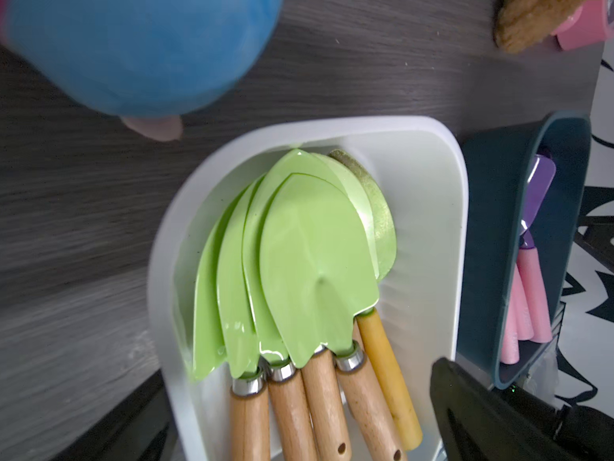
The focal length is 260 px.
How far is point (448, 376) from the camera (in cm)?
9.0
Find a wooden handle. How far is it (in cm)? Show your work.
Position in the image: (319, 379)
Edges: (310, 414), (342, 408)
Apparent size = √((342 − 310)² + (414 − 408)²) = 33 px
Physical size ≈ 1.9 cm
Depth = focal length × physical size / apparent size = 260 × 1.9 / 33 = 15.0 cm
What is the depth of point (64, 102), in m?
0.10
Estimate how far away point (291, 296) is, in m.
0.12
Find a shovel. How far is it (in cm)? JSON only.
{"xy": [316, 269], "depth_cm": 12.4}
